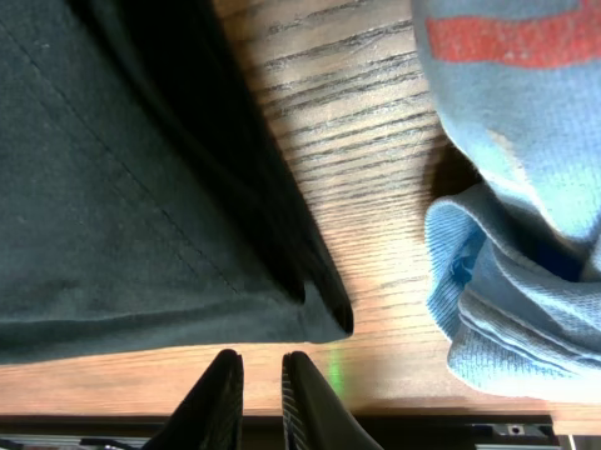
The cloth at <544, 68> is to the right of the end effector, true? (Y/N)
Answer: Y
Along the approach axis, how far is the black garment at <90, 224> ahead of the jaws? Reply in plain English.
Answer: Only counting the approach direction, the black garment at <90, 224> is forward of the fingertip plane by 5.1cm.
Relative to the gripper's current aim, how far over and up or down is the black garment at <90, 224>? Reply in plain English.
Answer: Pointing the fingers straight at the black garment at <90, 224> calls for a shift of 5.7cm to the left and 1.4cm up.
